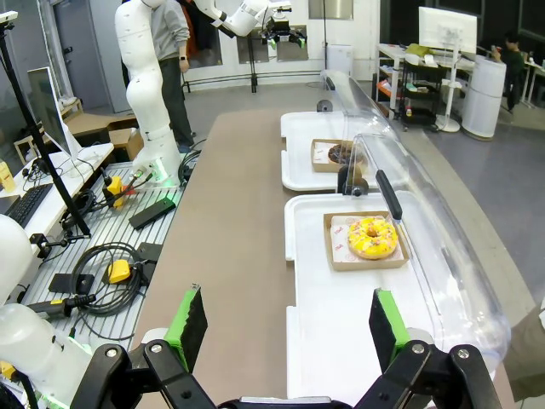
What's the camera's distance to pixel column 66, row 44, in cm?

Roughly 335.5 centimetres.

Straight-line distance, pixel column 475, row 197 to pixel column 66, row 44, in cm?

roughly 536.8 centimetres

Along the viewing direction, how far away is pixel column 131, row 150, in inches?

93.5 inches.

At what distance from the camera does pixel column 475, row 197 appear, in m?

Roughly 2.006 metres from the viewpoint.

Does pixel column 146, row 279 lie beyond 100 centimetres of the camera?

Nope.

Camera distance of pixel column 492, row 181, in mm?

Pixel column 492, row 181 sits about 2145 millimetres away.

